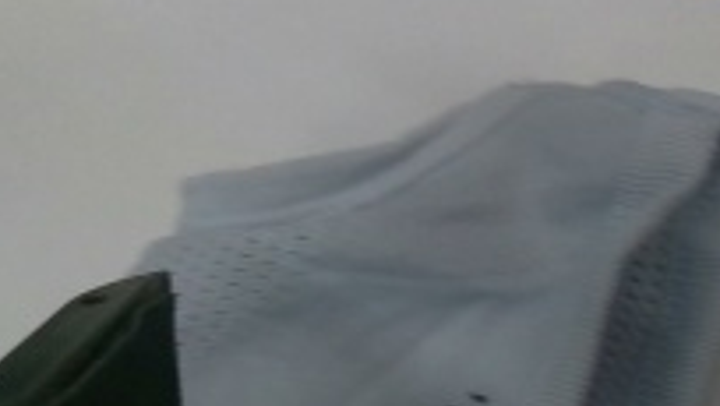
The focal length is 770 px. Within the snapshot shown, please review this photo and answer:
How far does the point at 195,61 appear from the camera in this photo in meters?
0.25

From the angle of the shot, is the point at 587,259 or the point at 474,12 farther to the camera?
the point at 474,12

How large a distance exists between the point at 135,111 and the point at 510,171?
4.89 inches

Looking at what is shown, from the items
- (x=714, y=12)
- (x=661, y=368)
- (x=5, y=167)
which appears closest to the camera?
(x=661, y=368)

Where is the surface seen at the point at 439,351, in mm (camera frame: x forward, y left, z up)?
(160, -17, -32)

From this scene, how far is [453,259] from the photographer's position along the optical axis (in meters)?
0.17

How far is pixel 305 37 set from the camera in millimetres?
244

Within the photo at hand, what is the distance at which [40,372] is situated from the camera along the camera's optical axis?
0.07m

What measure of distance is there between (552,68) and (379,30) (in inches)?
2.16

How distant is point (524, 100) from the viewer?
0.18 m

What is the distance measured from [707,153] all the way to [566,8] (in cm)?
8.3

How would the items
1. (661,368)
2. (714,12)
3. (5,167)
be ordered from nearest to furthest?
(661,368)
(714,12)
(5,167)

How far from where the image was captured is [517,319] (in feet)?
0.52

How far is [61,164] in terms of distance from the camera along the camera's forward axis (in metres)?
0.24

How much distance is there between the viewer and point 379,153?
188 mm

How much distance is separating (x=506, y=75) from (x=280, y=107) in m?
0.07

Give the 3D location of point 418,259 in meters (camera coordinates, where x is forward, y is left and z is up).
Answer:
(0.169, -0.013, -0.013)

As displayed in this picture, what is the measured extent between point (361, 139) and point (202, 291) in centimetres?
6.9

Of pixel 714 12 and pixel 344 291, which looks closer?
pixel 344 291

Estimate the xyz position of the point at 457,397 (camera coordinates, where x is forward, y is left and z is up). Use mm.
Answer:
(153, -20, -40)

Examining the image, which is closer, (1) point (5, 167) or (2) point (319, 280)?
(2) point (319, 280)

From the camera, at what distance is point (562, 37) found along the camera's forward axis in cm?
22.2

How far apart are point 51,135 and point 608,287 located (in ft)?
0.57
